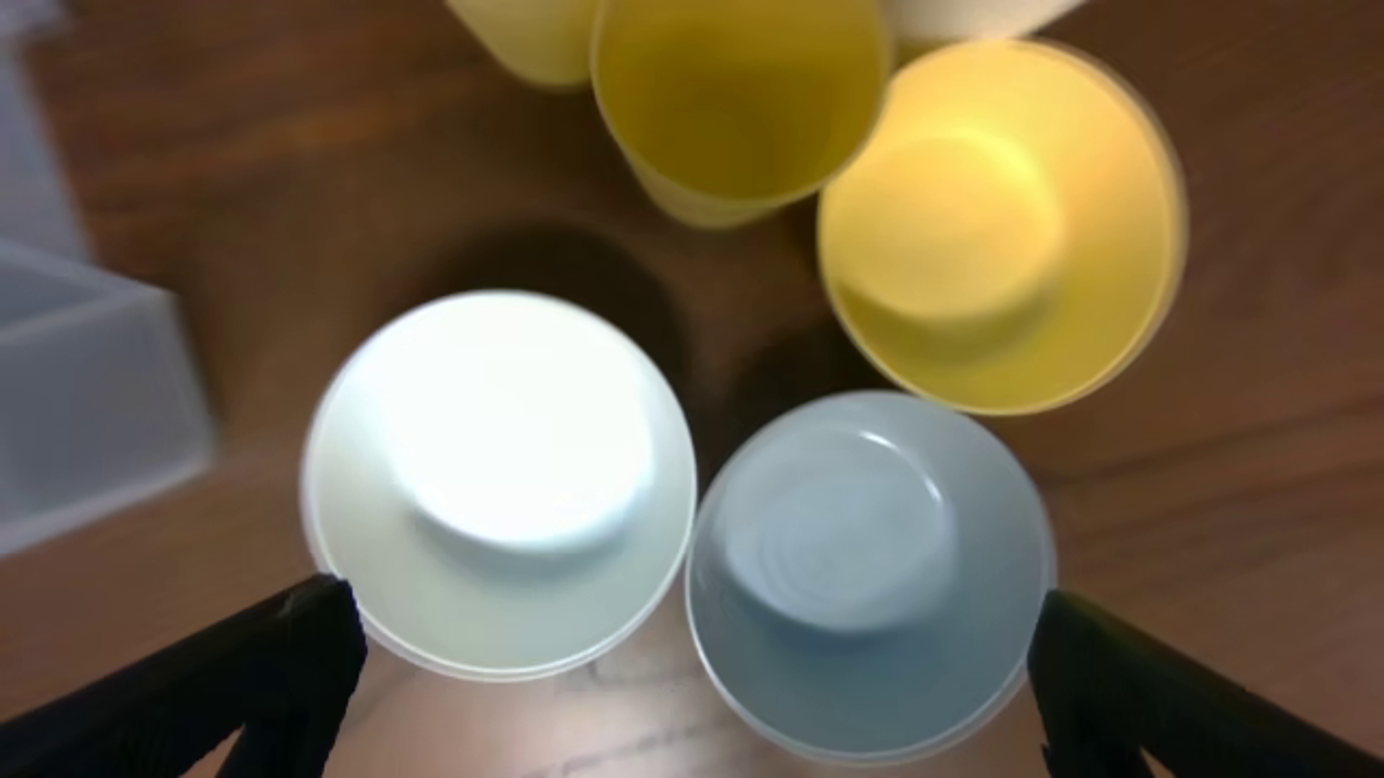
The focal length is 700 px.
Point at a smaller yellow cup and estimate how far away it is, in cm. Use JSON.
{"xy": [766, 50], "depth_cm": 19.5}
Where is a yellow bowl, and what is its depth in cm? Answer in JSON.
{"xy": [1002, 227], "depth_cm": 26.6}
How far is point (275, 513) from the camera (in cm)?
25.3
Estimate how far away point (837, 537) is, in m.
0.266
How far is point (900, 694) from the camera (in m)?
0.249
